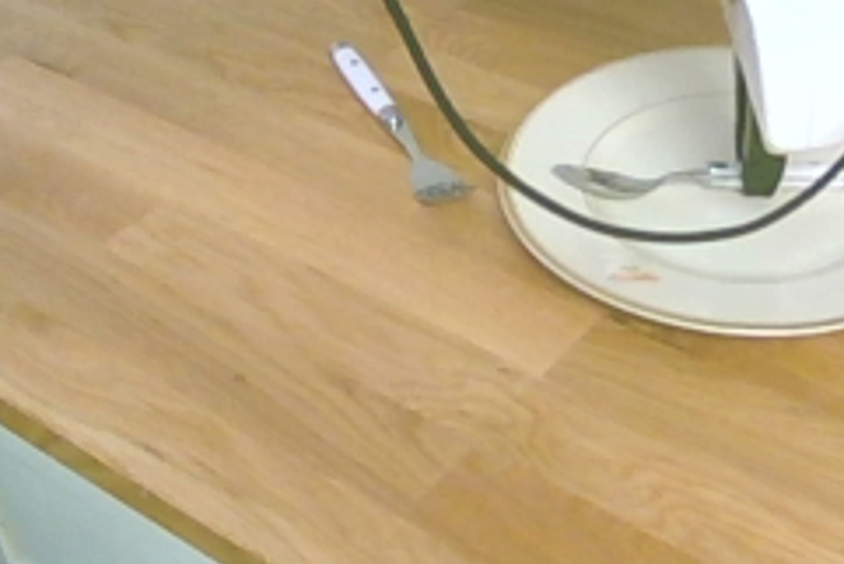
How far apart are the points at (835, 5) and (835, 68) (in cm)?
2.6
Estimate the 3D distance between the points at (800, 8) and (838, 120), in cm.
5.3
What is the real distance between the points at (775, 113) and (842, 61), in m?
0.035
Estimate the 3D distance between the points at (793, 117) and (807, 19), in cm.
4.3
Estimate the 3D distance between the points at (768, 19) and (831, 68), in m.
0.034
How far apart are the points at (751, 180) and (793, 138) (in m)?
0.132
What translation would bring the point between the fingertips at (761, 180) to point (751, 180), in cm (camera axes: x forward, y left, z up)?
-1.5, 0.7, -0.1
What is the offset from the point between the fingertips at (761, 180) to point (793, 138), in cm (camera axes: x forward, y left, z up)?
-14.6, 0.6, 1.1
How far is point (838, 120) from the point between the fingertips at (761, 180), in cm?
15.2
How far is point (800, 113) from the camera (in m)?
0.569
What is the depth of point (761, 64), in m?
0.556
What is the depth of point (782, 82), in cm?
56.0
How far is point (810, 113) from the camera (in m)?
0.570
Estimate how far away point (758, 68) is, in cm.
55.9
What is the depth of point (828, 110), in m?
0.570
